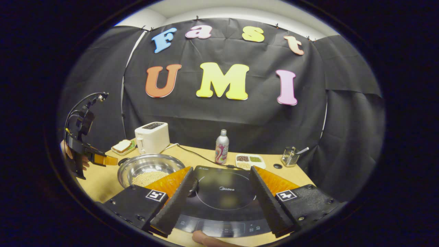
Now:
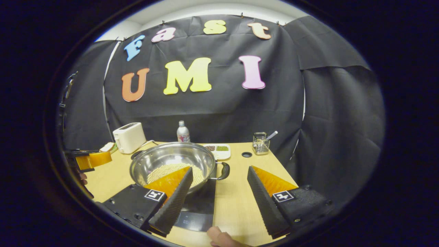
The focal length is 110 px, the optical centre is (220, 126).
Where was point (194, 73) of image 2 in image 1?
[231, 79]
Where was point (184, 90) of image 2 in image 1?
[219, 95]
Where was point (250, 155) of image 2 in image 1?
[280, 166]
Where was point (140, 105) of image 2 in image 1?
[166, 103]
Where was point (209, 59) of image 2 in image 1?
[247, 67]
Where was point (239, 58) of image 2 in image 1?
[276, 71]
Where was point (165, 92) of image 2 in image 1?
[198, 93]
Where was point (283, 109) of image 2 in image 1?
[306, 126]
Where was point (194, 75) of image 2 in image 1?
[231, 82]
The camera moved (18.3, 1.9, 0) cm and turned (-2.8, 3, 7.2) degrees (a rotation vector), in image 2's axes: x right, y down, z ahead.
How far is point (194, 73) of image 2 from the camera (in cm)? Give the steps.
Match in image 1: (231, 79)
Lens distortion: too large to triangulate
Depth ≈ 69.9 cm
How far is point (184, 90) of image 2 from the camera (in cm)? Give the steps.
Match in image 1: (219, 95)
Lens distortion: too large to triangulate
Depth ≈ 72.9 cm
